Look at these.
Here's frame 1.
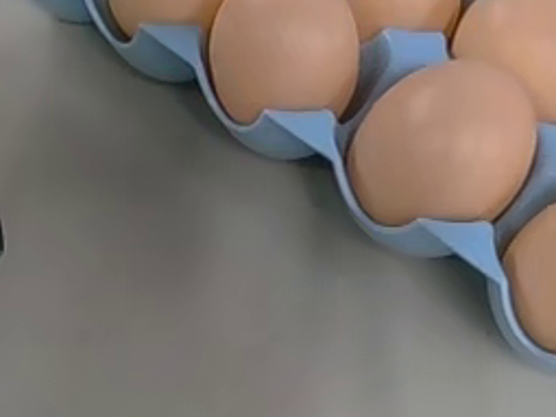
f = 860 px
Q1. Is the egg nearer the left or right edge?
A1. right

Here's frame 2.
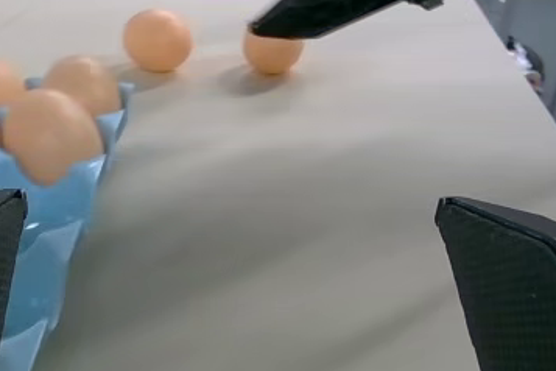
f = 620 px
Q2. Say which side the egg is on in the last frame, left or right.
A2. left

